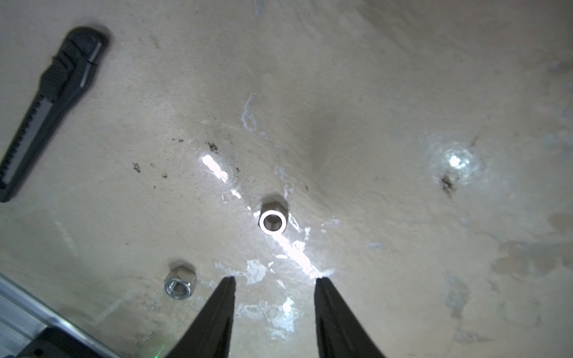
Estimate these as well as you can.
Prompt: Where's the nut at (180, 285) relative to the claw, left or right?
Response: Hmm, left.

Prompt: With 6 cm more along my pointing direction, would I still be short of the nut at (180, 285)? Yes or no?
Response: No

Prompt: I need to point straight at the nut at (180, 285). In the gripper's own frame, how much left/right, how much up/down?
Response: Go 6.7 cm to the left and 3.7 cm down.

